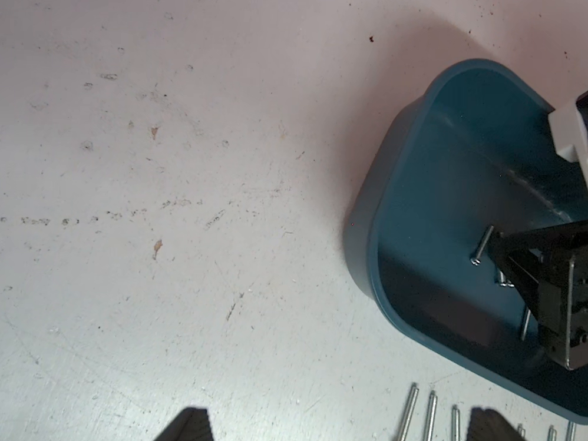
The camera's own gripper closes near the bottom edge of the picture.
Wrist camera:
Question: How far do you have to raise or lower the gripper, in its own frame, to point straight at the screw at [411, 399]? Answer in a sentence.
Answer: The gripper should go 16.0 cm down.

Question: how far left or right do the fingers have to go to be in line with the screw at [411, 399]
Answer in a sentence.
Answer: It comes to 5.6 cm right.

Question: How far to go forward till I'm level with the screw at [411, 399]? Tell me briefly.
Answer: Something like 13.8 cm.

